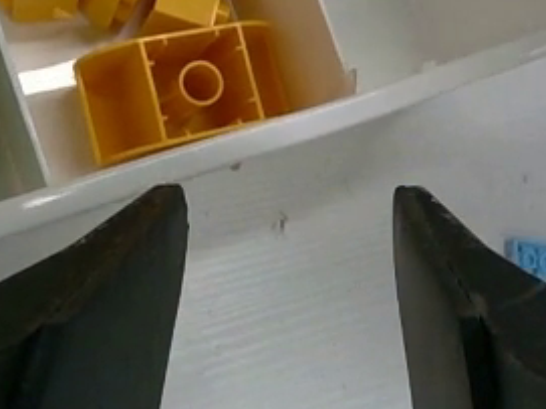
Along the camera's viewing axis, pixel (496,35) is 273 millimeters out.
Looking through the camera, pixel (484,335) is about 81 millimeters away.
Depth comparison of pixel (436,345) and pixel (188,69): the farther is pixel (188,69).
